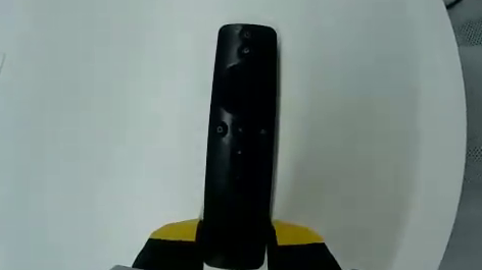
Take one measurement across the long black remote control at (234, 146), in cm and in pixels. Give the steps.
Real span ~ 3.5 cm
Edges: (208, 144), (274, 150)
Span in the image = sqrt((274 - 208)**2 + (150 - 144)**2) = 66 px
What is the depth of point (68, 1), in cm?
15.9
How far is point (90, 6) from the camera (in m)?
0.155
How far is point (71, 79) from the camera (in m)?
0.143
